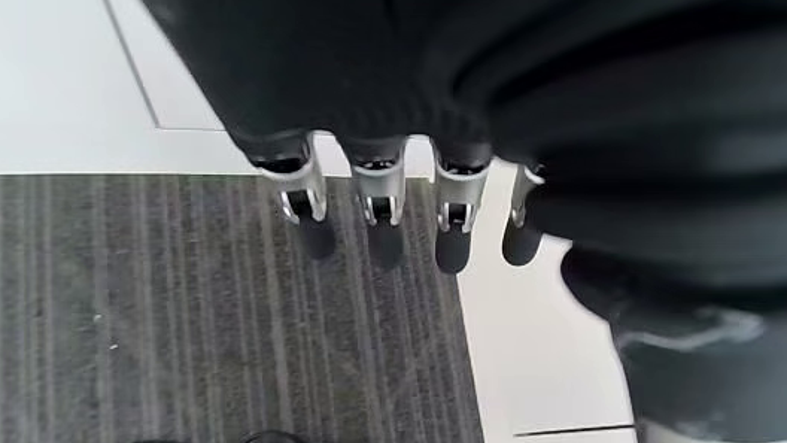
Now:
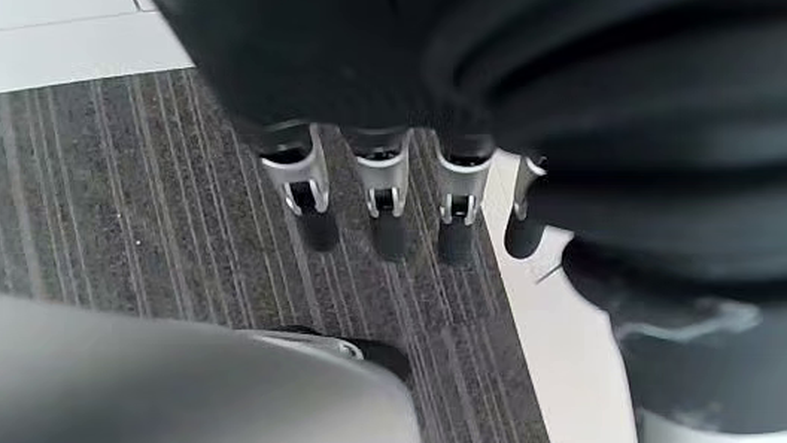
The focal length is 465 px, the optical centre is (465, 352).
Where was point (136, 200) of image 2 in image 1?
[120, 302]
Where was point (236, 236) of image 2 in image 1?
[218, 348]
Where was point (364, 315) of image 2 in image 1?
[338, 441]
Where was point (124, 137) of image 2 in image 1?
[119, 237]
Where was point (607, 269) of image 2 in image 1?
on the gripper
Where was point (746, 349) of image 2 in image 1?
on the gripper
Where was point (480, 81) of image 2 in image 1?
on the gripper
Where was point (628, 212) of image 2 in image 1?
on the gripper
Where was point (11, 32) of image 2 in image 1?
[16, 127]
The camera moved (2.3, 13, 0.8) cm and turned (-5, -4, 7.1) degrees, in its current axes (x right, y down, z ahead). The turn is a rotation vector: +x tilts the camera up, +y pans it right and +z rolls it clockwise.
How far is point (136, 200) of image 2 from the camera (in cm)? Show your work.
Match in image 1: (120, 302)
Lens distortion: small
With the camera's turn undone = (120, 302) rotated by (5, 4, -7.1) degrees = (159, 304)
Parallax in y = 304 - 200 = 104 px
Pixels from centre = 304 - 352 = -48 px
Depth = (focal length * move down - pixels from centre * move ahead) / parallax = (465 * 13 - (-48) * 0.8) / 104 = (6045 - (-38.4)) / 104 = 6083.4 / 104 = 58.5 cm
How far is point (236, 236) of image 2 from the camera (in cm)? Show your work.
Match in image 1: (218, 348)
Lens distortion: small
With the camera's turn undone = (218, 348) rotated by (5, 4, -7.1) degrees = (257, 336)
Parallax in y = 336 - 236 = 100 px
Pixels from centre = 336 - 352 = -16 px
Depth = (focal length * move down - pixels from centre * move ahead) / parallax = (465 * 13 - (-16) * 0.8) / 100 = (6045 - (-12.8)) / 100 = 6057.8 / 100 = 60.6 cm
